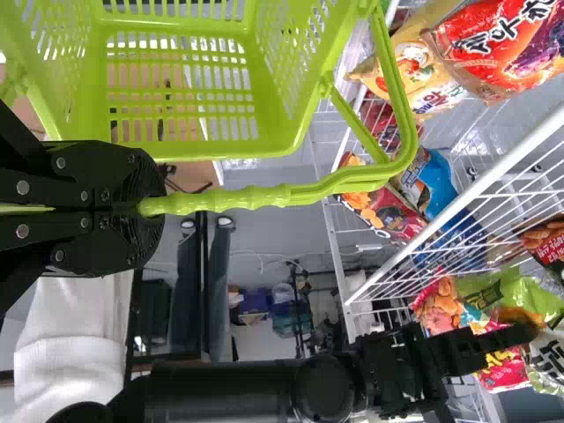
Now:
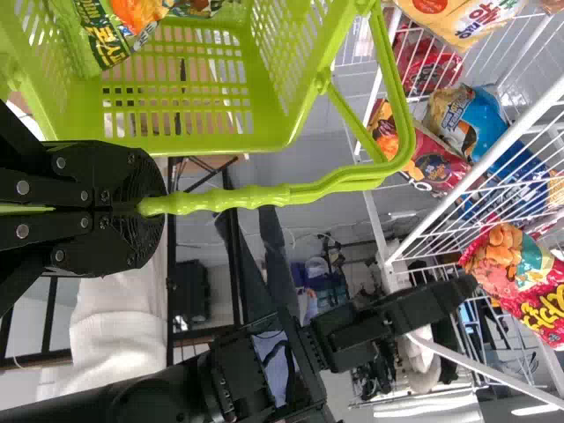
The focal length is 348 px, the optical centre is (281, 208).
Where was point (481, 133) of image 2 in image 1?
[434, 193]
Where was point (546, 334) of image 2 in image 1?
[483, 379]
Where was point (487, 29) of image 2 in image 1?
[438, 109]
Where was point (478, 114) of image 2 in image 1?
[432, 175]
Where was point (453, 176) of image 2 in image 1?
[409, 228]
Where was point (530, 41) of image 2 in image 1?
[476, 118]
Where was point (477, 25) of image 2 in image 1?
[430, 106]
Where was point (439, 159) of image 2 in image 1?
[397, 212]
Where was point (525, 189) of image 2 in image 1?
[469, 248]
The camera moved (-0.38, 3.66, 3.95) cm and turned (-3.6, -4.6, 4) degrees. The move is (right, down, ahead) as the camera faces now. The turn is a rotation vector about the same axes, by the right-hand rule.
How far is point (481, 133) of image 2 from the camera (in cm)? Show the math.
In image 1: (434, 193)
Lens distortion: small
Without the rotation = (434, 193) rotated by (3.6, 4.6, -4) degrees = (467, 158)
Disparity in y = 158 − 133 = 25 px
Pixels from centre = 158 − 208 = -50 px
Depth = (focal length × move down − pixels from centre × move ahead) ÷ disparity = (348 × 3.66 − (-50) × 3.95) ÷ 25 = (1273.68 − (-197.5)) ÷ 25 = 1471.18 ÷ 25 = 58.8 cm
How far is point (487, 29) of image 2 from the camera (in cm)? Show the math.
In image 1: (438, 109)
Lens distortion: small
Without the rotation = (438, 109) rotated by (3.6, 4.6, -4) degrees = (468, 68)
Disparity in y = 68 − 29 = 39 px
Pixels from centre = 68 − 208 = -140 px
Depth = (focal length × move down − pixels from centre × move ahead) ÷ disparity = (348 × 3.66 − (-140) × 3.95) ÷ 39 = (1273.68 − (-553)) ÷ 39 = 1826.68 ÷ 39 = 46.8 cm
